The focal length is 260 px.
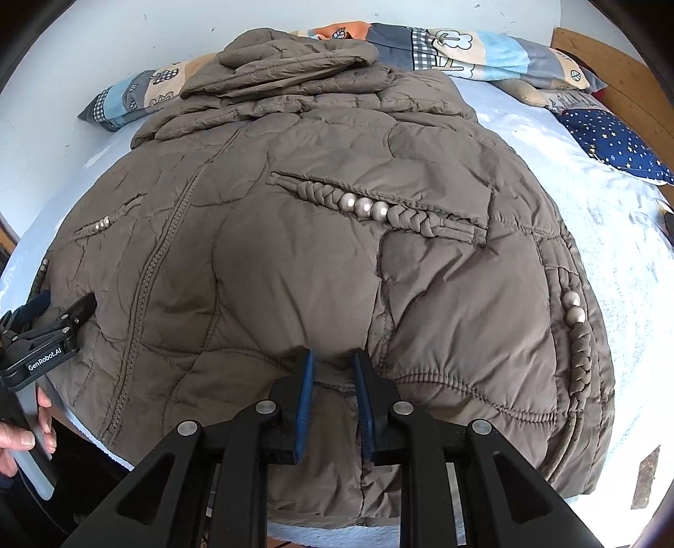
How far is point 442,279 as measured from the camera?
0.112 meters

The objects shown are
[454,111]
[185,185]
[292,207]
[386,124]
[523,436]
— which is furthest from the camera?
[454,111]

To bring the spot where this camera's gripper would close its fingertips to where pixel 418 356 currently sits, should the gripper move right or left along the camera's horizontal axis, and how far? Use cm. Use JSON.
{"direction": "right", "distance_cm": 3.4}

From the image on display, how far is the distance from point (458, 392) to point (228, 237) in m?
0.135

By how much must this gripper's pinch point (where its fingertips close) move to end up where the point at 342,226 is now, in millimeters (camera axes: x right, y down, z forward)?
(3, -69, 0)

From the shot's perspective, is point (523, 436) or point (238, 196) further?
point (238, 196)

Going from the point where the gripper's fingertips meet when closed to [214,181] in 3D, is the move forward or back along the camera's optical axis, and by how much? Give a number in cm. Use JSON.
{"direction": "forward", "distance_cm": 3.1}

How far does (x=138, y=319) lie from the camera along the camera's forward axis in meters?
0.112

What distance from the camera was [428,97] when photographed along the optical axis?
22.0 cm

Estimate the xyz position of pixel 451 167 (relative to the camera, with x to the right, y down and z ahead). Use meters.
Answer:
(0.078, -0.081, 0.144)

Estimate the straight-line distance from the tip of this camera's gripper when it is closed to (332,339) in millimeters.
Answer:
28

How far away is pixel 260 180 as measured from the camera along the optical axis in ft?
0.516

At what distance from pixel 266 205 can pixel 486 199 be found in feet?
0.436

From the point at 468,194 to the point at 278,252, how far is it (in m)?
0.114

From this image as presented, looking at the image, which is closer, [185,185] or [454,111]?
[185,185]

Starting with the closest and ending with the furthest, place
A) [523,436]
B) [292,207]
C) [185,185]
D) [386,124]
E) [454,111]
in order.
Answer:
1. [523,436]
2. [292,207]
3. [185,185]
4. [386,124]
5. [454,111]

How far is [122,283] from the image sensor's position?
0.399 ft

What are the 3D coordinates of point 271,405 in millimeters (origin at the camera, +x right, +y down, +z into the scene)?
(-19, 37, 73)

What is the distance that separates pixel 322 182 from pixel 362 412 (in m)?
0.124

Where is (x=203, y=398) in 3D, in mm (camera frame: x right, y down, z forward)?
(-59, 49, 98)

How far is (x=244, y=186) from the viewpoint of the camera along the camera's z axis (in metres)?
0.154

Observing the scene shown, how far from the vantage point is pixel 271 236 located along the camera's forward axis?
4.91 inches

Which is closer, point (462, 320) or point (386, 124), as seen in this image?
point (462, 320)

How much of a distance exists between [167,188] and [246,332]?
14.7 cm

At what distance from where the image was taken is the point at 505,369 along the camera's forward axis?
0.297 ft

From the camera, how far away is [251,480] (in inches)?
1.81

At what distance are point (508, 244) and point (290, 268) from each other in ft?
0.379
